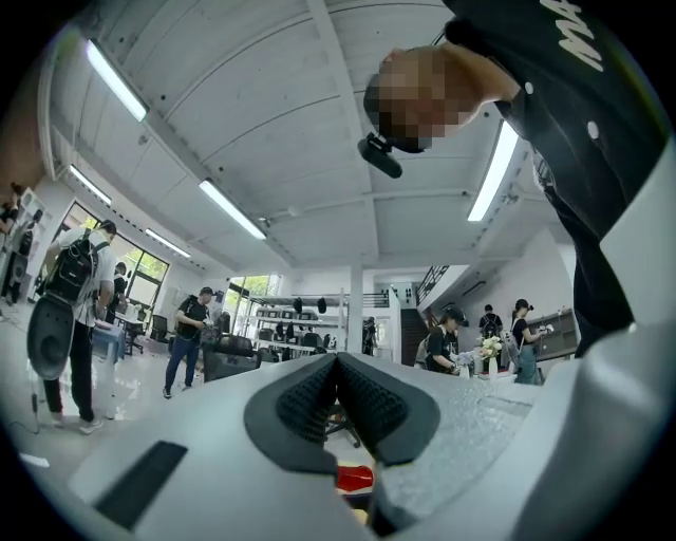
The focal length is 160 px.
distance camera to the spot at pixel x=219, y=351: 112.8 centimeters
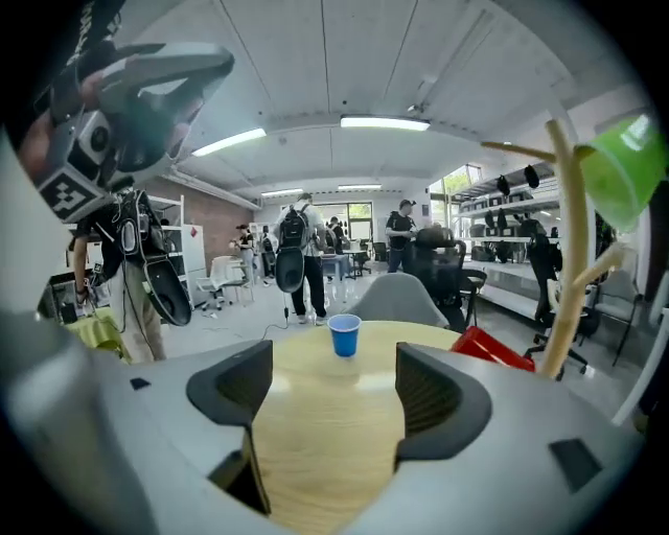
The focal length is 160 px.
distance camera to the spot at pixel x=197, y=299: 256.9 centimeters
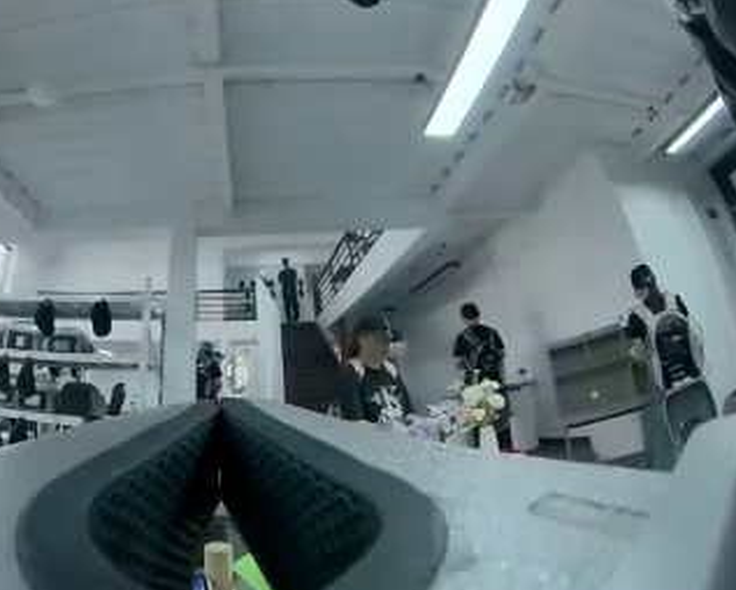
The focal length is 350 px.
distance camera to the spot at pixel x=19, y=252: 484.6 centimeters
